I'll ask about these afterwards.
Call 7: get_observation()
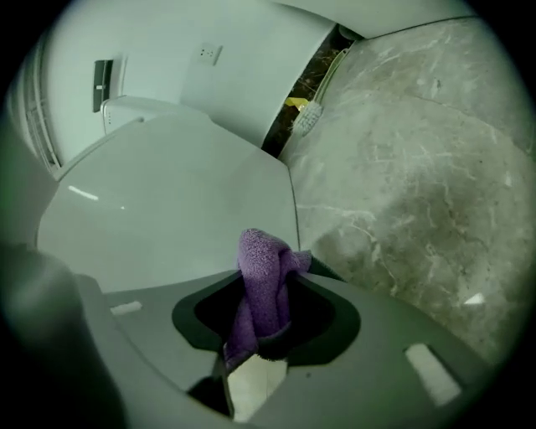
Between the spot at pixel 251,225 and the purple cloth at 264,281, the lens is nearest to the purple cloth at 264,281.
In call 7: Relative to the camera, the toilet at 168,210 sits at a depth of 0.145 metres.
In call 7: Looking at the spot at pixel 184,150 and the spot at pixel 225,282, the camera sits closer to the spot at pixel 225,282.
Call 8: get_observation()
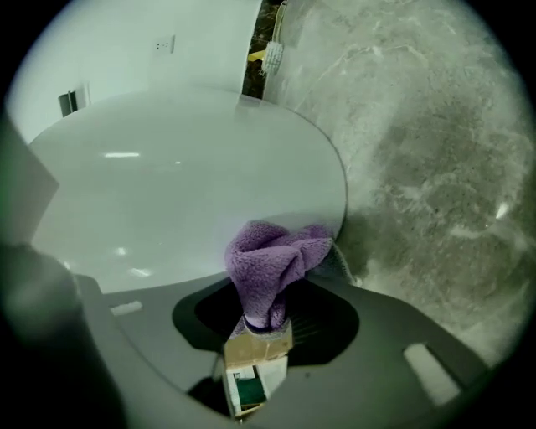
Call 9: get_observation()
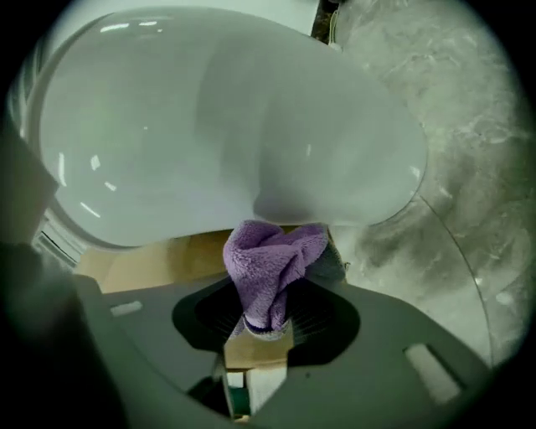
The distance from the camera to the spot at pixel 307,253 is 0.087 metres.
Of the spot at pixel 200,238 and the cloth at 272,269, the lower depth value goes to the cloth at 272,269.
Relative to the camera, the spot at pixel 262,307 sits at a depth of 0.075 metres.
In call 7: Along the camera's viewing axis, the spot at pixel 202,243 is 0.150 metres out.
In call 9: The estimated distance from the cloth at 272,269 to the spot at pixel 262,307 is 0.032 metres.
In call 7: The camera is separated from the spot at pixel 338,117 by 0.224 metres.
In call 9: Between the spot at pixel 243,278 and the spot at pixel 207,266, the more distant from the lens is the spot at pixel 207,266.
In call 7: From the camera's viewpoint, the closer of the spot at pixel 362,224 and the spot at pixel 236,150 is the spot at pixel 362,224.
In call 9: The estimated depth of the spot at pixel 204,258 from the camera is 0.227 metres.
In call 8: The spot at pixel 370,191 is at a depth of 0.101 metres.
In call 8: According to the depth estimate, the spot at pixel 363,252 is 0.110 metres from the camera.
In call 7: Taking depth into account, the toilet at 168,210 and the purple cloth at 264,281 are 0.154 metres apart.
